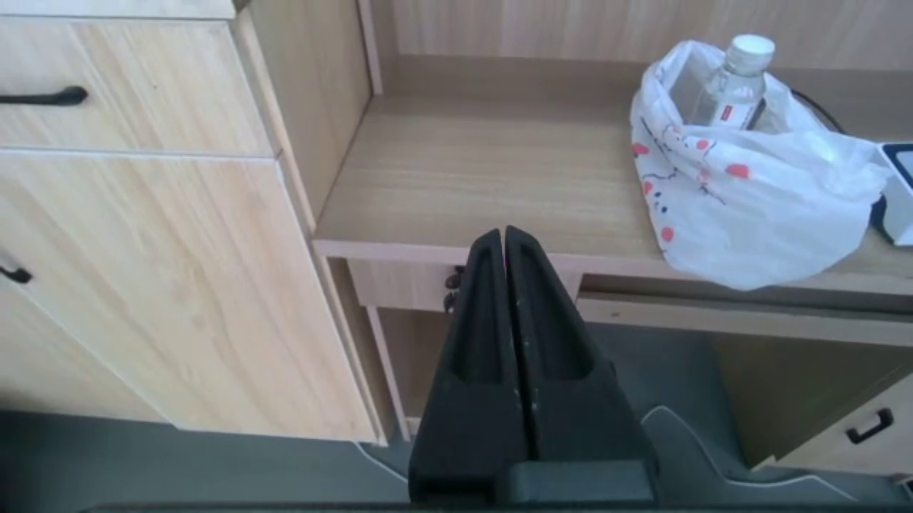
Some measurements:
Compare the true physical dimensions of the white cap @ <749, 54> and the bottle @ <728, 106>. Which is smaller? The white cap.
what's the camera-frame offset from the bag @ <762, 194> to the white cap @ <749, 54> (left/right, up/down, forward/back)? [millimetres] 16 mm left / 123 mm up / 10 mm back.
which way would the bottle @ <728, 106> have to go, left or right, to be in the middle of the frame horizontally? Left.
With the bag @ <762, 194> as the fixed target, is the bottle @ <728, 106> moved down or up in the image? Down.
